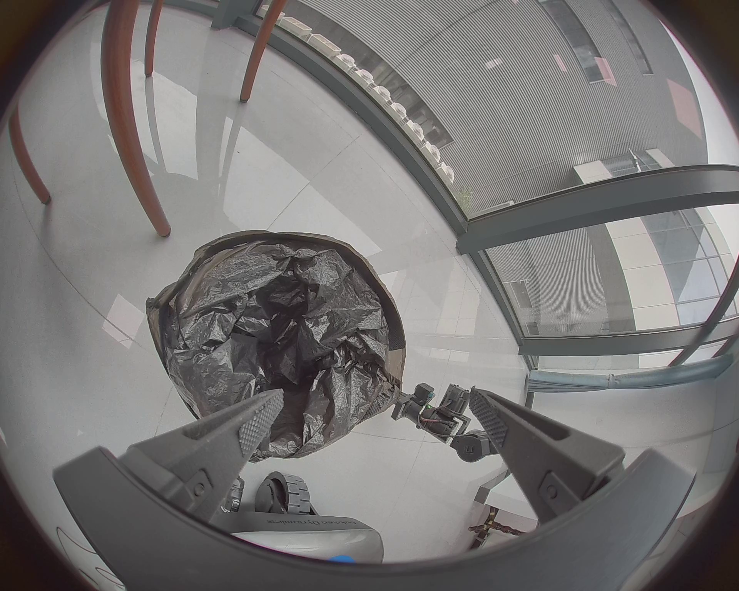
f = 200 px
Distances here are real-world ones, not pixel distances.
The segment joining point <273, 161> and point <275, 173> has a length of 2.8 centimeters.
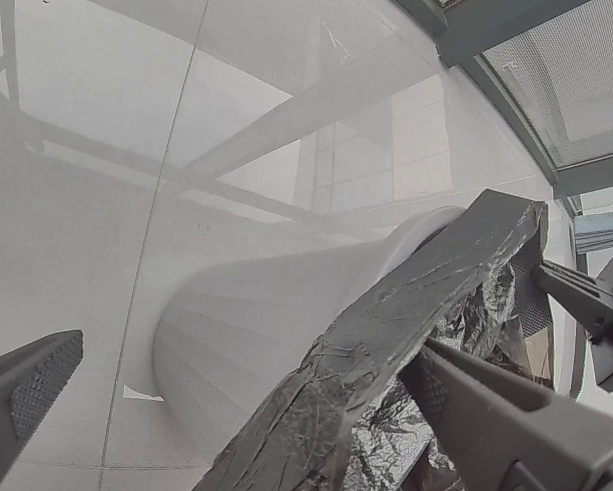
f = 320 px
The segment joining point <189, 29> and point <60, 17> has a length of 15.4 centimeters.
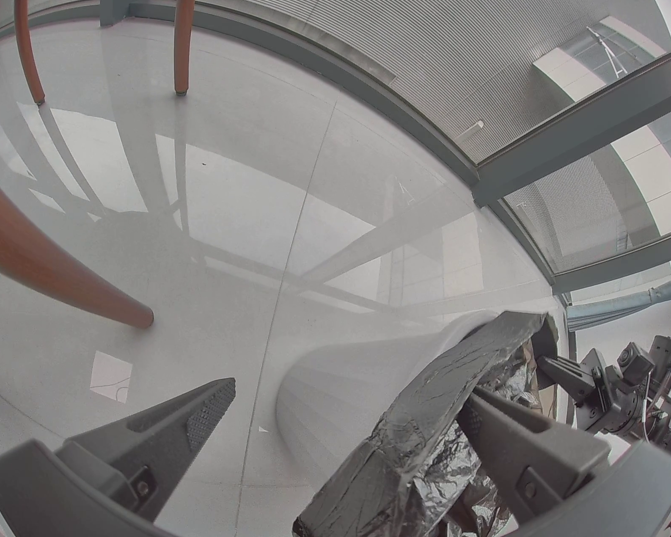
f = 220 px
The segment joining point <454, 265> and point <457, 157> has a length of 46.4 centimeters.
